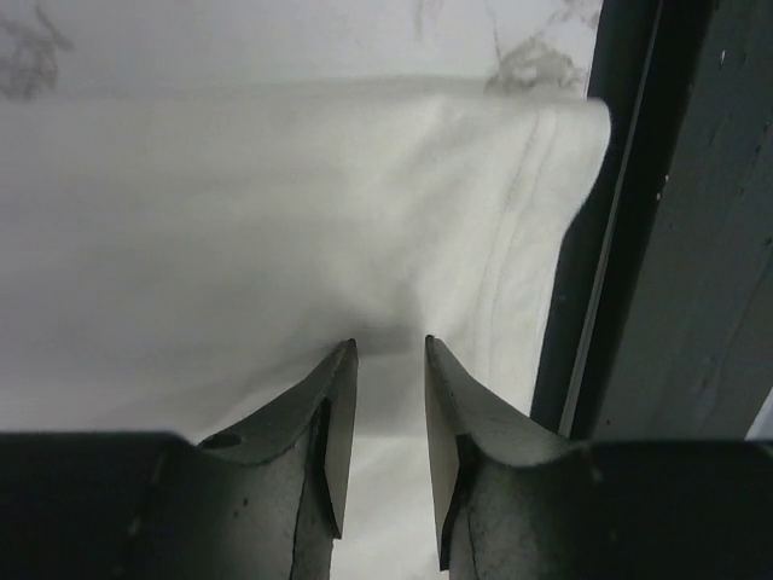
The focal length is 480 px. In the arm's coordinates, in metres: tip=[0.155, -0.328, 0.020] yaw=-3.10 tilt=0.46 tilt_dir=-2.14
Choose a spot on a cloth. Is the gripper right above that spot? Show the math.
Cloth: at (195, 244)
Where the gripper would land: (380, 335)
Gap right in the picture ~ -0.049 m
Gap up in the picture ~ 0.040 m
Picture right, in the arm's axes = (cos(yaw), sin(yaw)) = (cos(-3.10), sin(-3.10)) = (-0.999, -0.042)
Picture up, in the arm's axes = (-sin(yaw), cos(yaw)) = (0.042, -0.999)
Move = gap right * picture right + gap up * picture up = -0.049 * (-0.999, -0.042) + 0.040 * (0.042, -0.999) = (0.051, -0.038) m
Goal = tip + move = (0.155, -0.328) + (0.051, -0.038) = (0.206, -0.366) m
Distance to move = sqrt(0.051**2 + (-0.038)**2) = 0.064 m
Lined up (within 0.02 m)? 0.064 >= 0.02, so no
